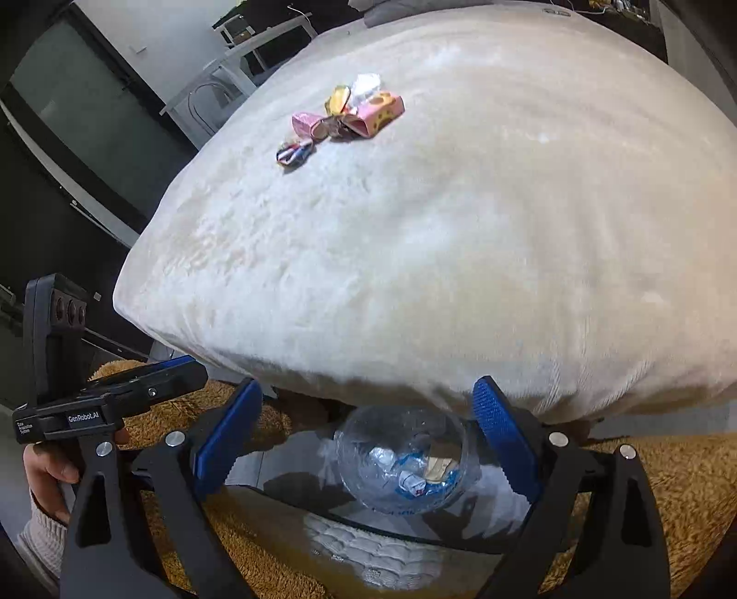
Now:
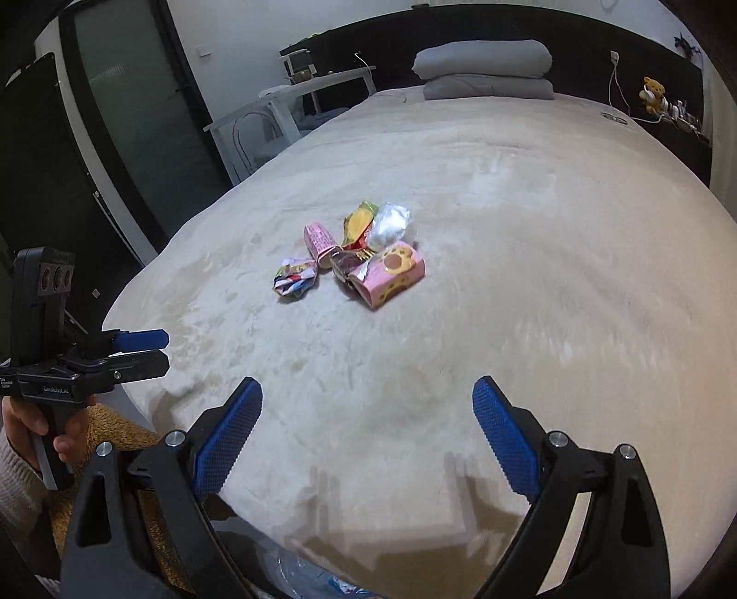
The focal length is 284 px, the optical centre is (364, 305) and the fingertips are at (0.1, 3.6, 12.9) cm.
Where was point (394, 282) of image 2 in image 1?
[381, 113]
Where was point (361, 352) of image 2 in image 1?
[369, 165]
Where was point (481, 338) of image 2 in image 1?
[467, 134]
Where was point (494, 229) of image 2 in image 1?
[454, 78]
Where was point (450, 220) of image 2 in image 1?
[414, 81]
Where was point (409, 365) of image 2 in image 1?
[413, 158]
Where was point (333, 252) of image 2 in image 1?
[323, 120]
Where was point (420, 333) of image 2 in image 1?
[414, 138]
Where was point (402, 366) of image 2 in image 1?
[408, 159]
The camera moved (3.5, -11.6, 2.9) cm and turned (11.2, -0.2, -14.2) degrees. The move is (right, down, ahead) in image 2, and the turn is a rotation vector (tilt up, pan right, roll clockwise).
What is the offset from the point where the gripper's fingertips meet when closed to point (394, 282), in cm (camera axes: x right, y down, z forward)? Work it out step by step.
Match in image 1: (381, 113)
Lens distortion: too large to triangulate
Depth by eye ≈ 24.7 cm
Right of the camera = (x − centre x) × depth ÷ focal length = (394 − 364) × 24.7 ÷ 284 = 2.6 cm
Down from the camera = (y − centre y) × depth ÷ focal length = (282 − 305) × 24.7 ÷ 284 = -2.0 cm
Offset = (right, down, depth) − fingertips = (2.6, -2.0, 24.7) − (0.1, 3.6, 12.9) = (2.5, -5.6, 11.8) cm
Between the fingers? no
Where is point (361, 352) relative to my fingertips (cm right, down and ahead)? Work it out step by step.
Match in image 1: (369, 165)
Lens distortion: too large to triangulate
Depth by eye ≈ 23.9 cm
Right of the camera = (x − centre x) × depth ÷ focal length = (361 − 364) × 23.9 ÷ 284 = -0.3 cm
Down from the camera = (y − centre y) × depth ÷ focal length = (352 − 305) × 23.9 ÷ 284 = 4.0 cm
Offset = (right, down, depth) − fingertips = (-0.3, 4.0, 23.9) − (0.1, 3.6, 12.9) = (-0.4, 0.4, 11.0) cm
Between the fingers? no
